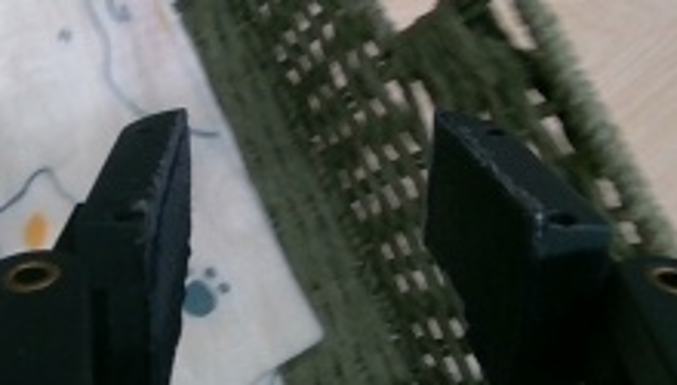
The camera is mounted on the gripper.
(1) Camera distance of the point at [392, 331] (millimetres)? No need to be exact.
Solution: 245
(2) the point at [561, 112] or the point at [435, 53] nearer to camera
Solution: point at [561, 112]
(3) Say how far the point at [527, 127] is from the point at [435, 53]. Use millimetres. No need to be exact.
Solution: 32
